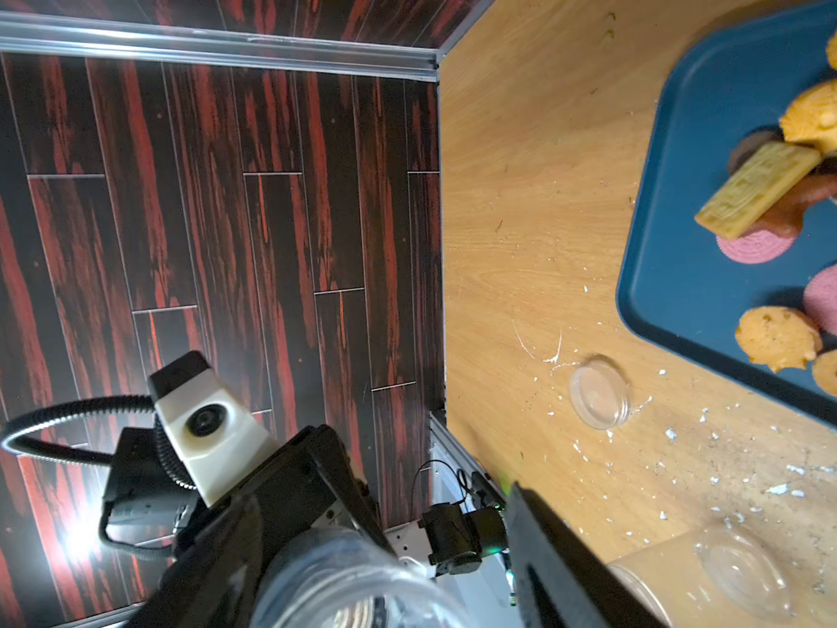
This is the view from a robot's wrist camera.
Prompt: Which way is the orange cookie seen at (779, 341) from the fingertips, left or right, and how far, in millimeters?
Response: 258 millimeters right

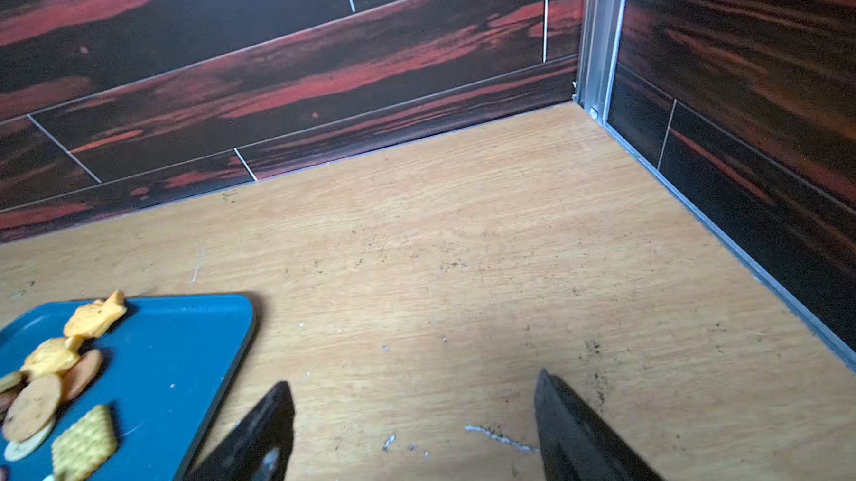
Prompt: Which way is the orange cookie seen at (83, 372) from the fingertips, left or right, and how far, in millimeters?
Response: 277 millimeters left

